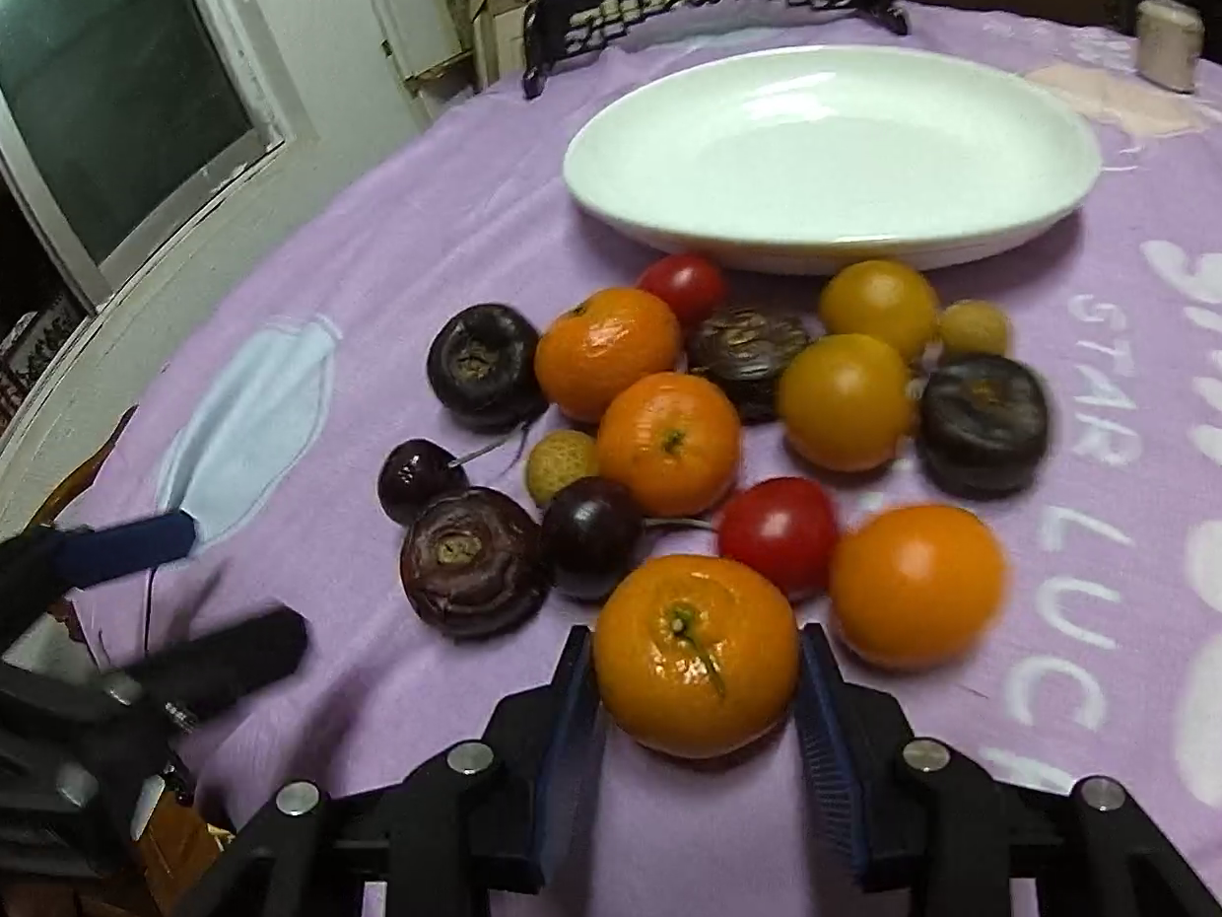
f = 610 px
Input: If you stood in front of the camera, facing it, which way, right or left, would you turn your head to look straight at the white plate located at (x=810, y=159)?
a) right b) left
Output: b) left
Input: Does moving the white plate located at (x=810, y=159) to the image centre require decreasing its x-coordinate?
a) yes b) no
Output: a) yes
